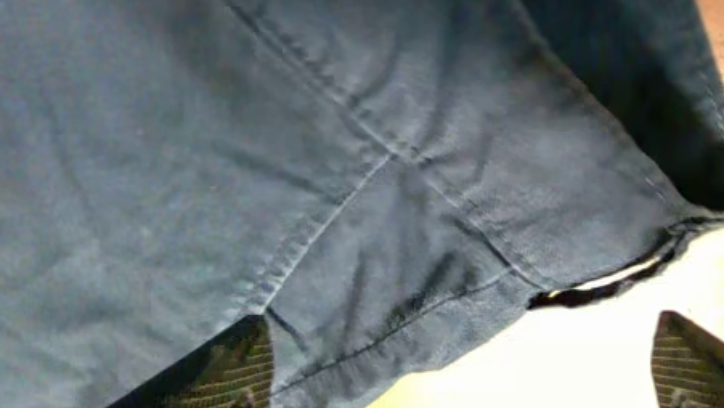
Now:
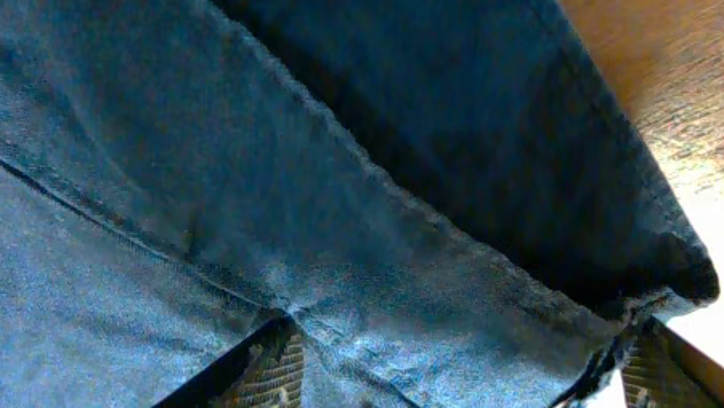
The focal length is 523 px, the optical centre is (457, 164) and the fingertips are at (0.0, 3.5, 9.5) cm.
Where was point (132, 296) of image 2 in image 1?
[284, 136]
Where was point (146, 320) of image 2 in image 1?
[287, 159]
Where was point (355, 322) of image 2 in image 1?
[471, 174]
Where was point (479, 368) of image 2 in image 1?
[561, 224]
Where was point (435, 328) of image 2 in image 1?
[536, 186]
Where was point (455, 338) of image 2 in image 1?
[548, 196]
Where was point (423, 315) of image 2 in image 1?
[529, 173]
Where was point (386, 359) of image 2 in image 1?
[485, 210]
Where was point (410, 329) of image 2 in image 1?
[514, 185]
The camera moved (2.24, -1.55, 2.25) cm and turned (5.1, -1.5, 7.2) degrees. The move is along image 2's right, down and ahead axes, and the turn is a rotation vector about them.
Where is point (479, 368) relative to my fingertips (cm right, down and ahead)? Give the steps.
Same point in image 1: (561, 224)
Lens distortion: small
Corrected for the turn = (561, 224) rotated by (-5.1, 1.5, -7.2) degrees = (587, 257)
Parallax in y = 257 - 368 = -111 px
Pixels from centre = 257 - 164 = 93 px
Depth = (focal length · move down - pixels from centre · move ahead) / parallax = (523 · (-1.55) - 93 · 2.25) / (-111) = (-810.65 - 209.25) / (-111) = -1019.9 / (-111) = 9.2 cm
Right of the camera = (x - centre x) · depth / focal length = (479 - 457) · 9.2 / 523 = 0.4 cm
Down from the camera = (y - centre y) · depth / focal length = (368 - 164) · 9.2 / 523 = 3.6 cm
Offset = (right, down, depth) - fingertips = (0.4, 3.6, 9.2) - (0.0, 3.5, 9.5) = (0.4, 0.1, -0.3) cm
Between the fingers? yes
